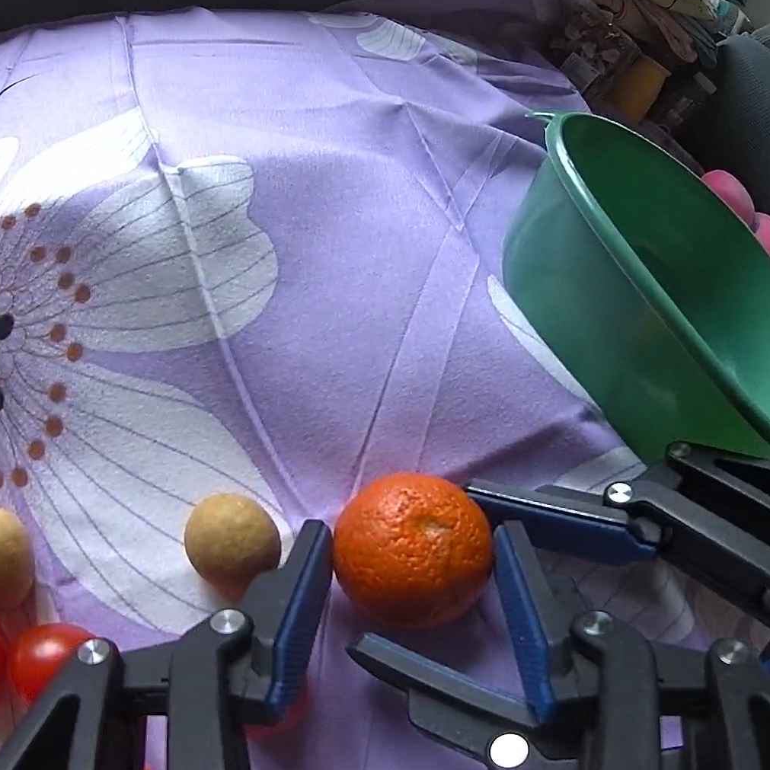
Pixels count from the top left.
1. If a card slides sideways across the lens and the red tomato at (61, 645) is still visible after the orange at (412, 542) is hidden, which side did the card come from, right or left?
A: right B: left
A
2. Asked to hand over the left-hand one of the two as seen in the picture, which would you give, the red tomato at (61, 645) or the orange at (412, 542)?
A: the red tomato B: the orange
A
